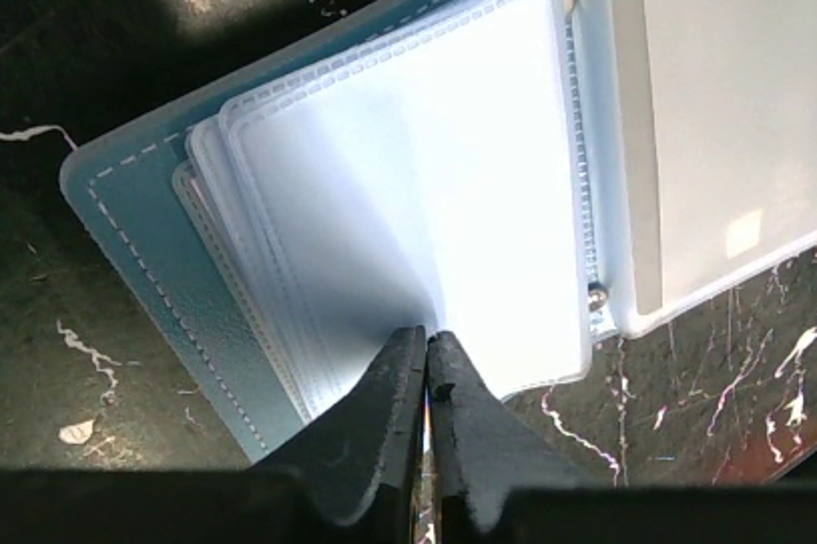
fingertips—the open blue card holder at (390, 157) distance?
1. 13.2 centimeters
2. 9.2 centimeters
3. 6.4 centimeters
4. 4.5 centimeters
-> 4.
